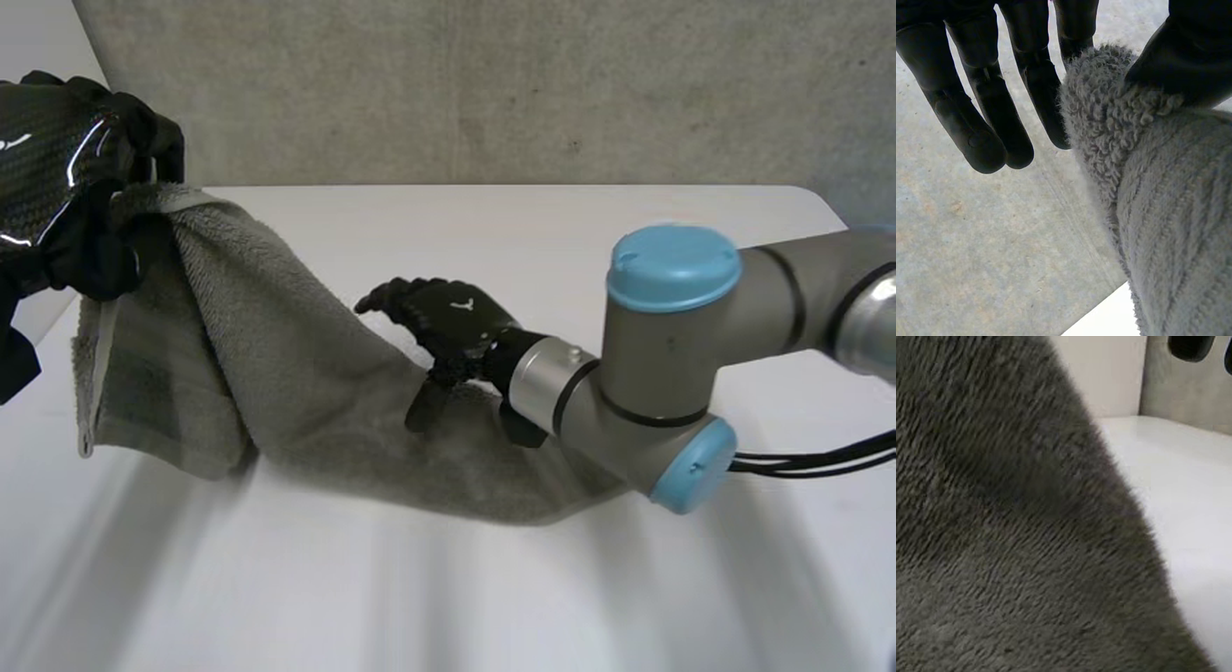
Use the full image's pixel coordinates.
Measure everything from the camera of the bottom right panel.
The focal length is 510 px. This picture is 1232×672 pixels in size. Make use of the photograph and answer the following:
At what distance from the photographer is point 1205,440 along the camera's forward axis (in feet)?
2.294

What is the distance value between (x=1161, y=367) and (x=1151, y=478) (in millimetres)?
397

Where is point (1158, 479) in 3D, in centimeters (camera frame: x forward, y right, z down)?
(50.0, 9.1, -2.4)

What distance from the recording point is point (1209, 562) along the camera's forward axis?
1.086 feet

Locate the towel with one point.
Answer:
(959,614)

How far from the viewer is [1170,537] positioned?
1.202 ft

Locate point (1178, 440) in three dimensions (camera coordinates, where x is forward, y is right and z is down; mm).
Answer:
(686, 153, -85)

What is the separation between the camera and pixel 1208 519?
40.6cm

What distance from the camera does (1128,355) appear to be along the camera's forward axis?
0.824 metres

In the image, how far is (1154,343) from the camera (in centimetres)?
84.1

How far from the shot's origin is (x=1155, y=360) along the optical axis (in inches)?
33.30

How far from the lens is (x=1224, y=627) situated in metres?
0.259
